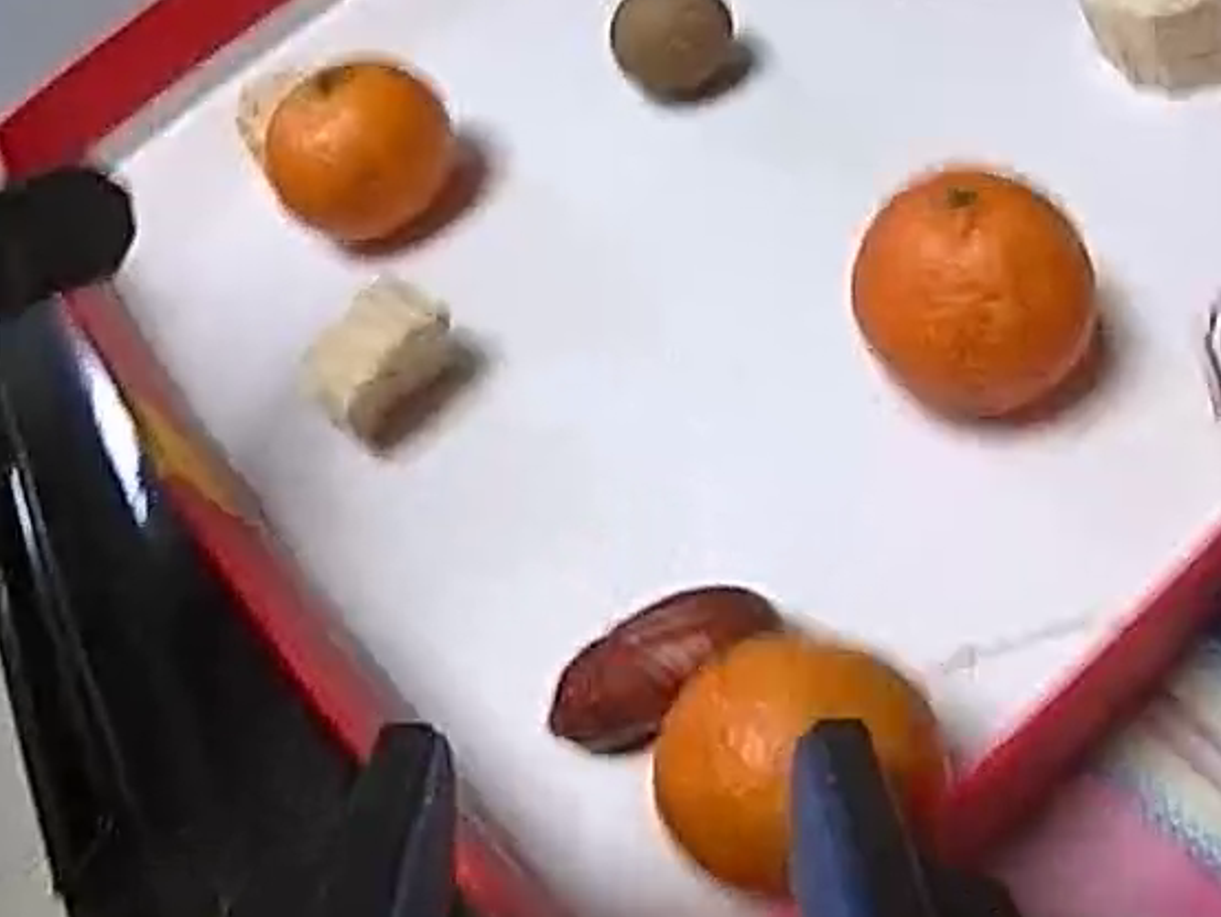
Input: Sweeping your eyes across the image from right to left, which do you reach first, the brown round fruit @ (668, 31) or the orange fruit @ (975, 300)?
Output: The orange fruit
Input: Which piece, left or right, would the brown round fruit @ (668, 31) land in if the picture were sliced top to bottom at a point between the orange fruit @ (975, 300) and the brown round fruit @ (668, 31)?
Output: Left
